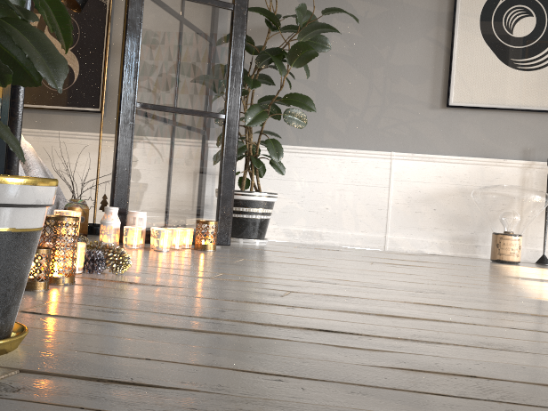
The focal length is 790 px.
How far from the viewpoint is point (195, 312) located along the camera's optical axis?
1879 mm

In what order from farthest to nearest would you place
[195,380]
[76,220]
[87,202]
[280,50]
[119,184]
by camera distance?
1. [87,202]
2. [280,50]
3. [119,184]
4. [76,220]
5. [195,380]

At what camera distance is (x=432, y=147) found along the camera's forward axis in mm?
4735

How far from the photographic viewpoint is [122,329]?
162cm

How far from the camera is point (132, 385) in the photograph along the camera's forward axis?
1.18 metres

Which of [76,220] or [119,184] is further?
[119,184]

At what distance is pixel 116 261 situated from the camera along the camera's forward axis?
2.50 meters

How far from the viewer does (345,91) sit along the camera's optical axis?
4843 millimetres

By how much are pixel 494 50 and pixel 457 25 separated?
26cm

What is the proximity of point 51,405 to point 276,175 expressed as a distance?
3925mm

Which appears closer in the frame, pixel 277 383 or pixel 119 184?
pixel 277 383

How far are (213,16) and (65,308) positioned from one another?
239 cm

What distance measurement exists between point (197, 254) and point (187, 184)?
0.52 metres

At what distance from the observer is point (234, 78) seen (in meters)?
3.96

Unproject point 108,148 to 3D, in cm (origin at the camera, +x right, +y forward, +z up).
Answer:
(-107, 515, 37)

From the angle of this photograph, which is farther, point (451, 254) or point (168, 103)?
point (451, 254)

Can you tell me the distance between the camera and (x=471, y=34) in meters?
4.67

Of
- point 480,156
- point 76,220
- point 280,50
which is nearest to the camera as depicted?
point 76,220

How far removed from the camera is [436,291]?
8.93 ft

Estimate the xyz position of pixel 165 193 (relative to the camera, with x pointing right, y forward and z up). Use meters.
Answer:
(-0.52, 3.81, 0.06)

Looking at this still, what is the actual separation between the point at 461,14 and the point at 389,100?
0.66 meters

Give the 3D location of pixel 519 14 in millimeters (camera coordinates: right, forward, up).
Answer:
(1457, 4610, 1131)

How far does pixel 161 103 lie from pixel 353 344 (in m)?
2.38
